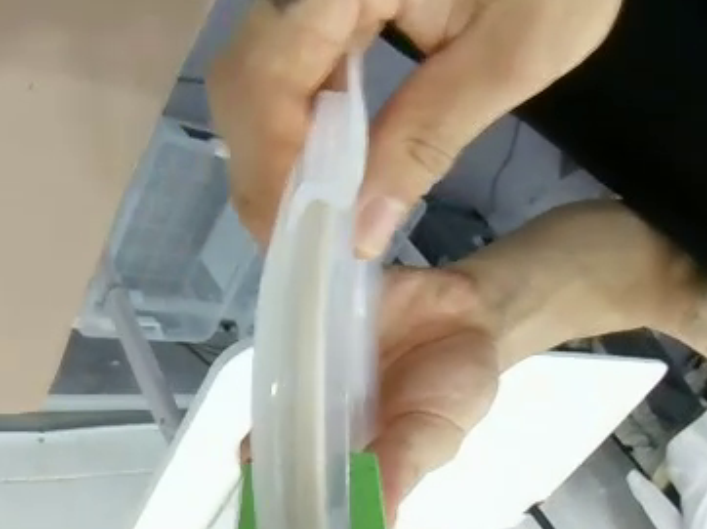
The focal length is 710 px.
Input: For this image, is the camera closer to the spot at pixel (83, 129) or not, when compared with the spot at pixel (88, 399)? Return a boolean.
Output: True
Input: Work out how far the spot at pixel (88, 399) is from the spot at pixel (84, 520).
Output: 40.3 centimetres or so.
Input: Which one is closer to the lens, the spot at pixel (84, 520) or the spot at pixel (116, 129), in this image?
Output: Going with the spot at pixel (116, 129).
